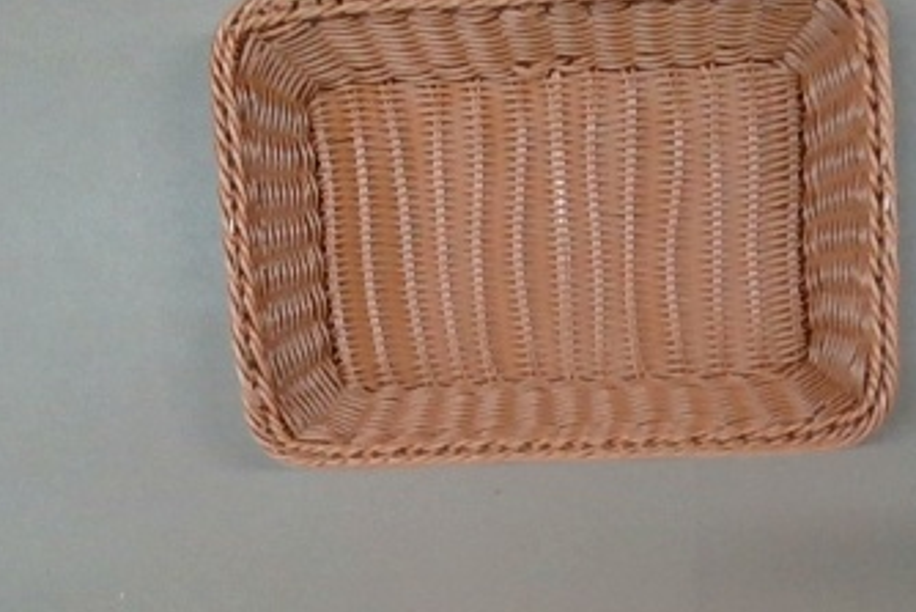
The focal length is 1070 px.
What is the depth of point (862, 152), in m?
0.542
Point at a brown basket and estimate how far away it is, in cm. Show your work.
Location: (547, 215)
Endpoints: (226, 232), (892, 202)
Size in pixels = sqrt((892 - 226)^2 + (232 - 202)^2) = 667 px
Physical size ≈ 34.3 cm
Distance = focal length * physical size / size in pixels = 1070 * 34.3 / 667 = 55.0 cm
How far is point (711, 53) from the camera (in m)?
0.580
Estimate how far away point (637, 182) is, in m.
0.597
